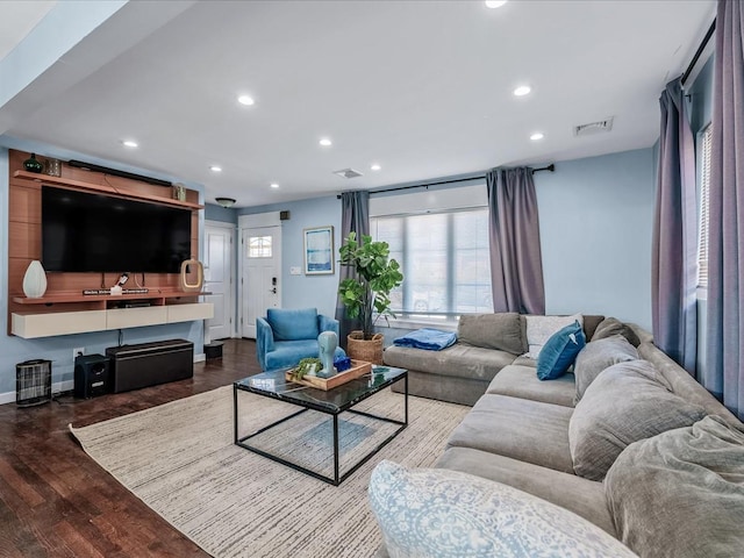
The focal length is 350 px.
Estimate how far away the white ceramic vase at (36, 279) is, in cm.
326.4
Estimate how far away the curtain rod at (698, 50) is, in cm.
193.3
